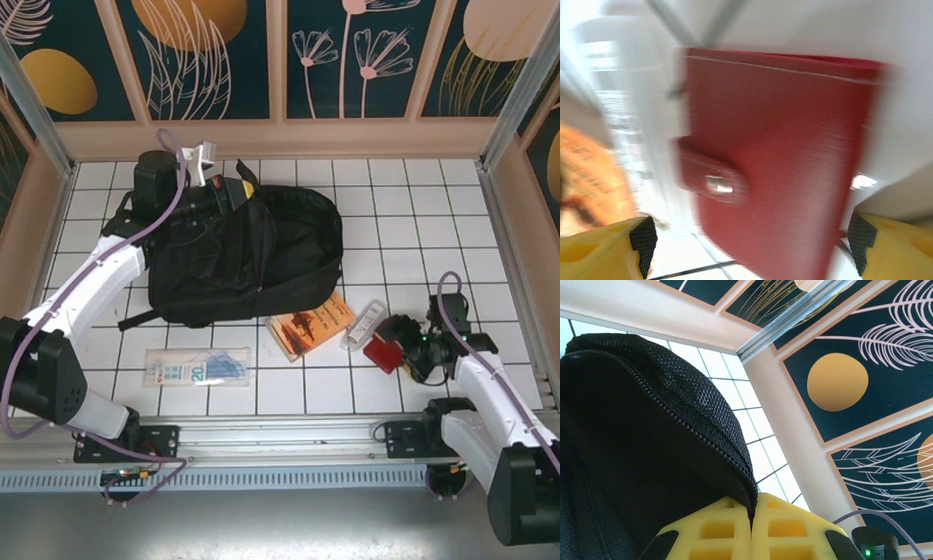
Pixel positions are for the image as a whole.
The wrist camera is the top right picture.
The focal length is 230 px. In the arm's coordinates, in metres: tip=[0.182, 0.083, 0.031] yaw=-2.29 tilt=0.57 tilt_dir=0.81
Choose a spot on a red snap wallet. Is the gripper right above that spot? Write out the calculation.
Red snap wallet: pixel (775, 158)
Where the gripper would land: (757, 219)
Gap right in the picture ≈ 0.008 m
Gap up in the picture ≈ 0.032 m
Picture right, in the arm's axes = (cos(yaw), sin(yaw)) = (cos(-2.29), sin(-2.29)) = (-0.659, -0.752)
Picture up, in the arm's axes = (-sin(yaw), cos(yaw)) = (0.752, -0.659)
Move = gap right · picture right + gap up · picture up = 0.008 · (-0.659, -0.752) + 0.032 · (0.752, -0.659) = (0.019, -0.027) m
Goal = tip + move = (0.182, 0.083) + (0.019, -0.027) = (0.201, 0.056) m
Distance to move = √(0.019² + (-0.027)²) = 0.033 m
Lined up (within 0.02 m)? 0.033 ≥ 0.02, so no
